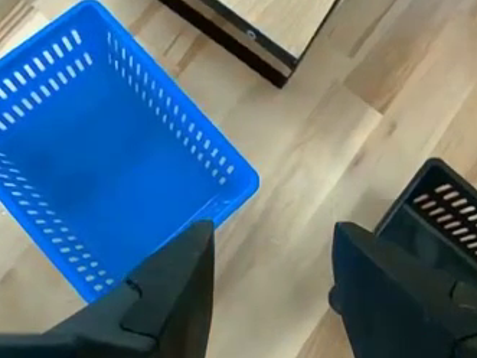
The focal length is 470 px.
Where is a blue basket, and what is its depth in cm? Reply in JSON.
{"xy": [107, 163], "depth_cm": 31.5}
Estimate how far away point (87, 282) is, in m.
0.251
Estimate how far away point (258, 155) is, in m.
0.333
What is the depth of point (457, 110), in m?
0.361
